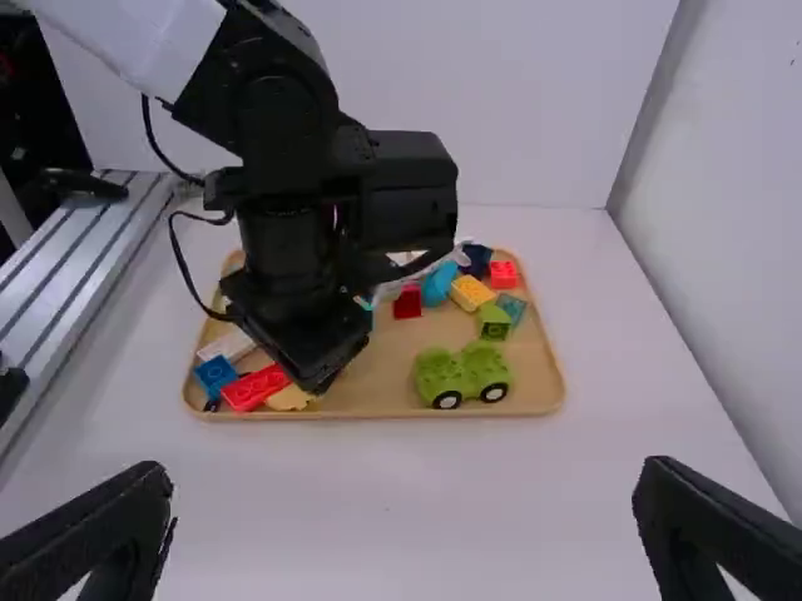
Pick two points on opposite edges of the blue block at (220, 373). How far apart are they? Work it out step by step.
Physical size: about 3.3 cm
Edges: (201, 385), (232, 366)
Size in pixels = sqrt((232 - 201)^2 + (385 - 366)^2) = 36 px
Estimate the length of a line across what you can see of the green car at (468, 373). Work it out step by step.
Physical size: about 9.4 cm
Edges: (414, 382), (507, 368)
Size in pixels = sqrt((507 - 414)^2 + (382 - 368)^2) = 94 px
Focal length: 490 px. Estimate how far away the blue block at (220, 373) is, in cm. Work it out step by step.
Depth = focal length * physical size / size in pixels = 490 * 3.3 / 36 = 44.9 cm
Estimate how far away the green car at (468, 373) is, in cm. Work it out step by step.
Depth = focal length * physical size / size in pixels = 490 * 9.4 / 94 = 49.0 cm
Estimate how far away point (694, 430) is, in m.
0.48
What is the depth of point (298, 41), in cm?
21.9
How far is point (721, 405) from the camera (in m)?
0.51
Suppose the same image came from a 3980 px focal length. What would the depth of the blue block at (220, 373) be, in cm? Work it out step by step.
Depth = focal length * physical size / size in pixels = 3980 * 3.3 / 36 = 364.8 cm
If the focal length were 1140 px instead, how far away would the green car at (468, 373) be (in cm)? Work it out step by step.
Depth = focal length * physical size / size in pixels = 1140 * 9.4 / 94 = 114.0 cm
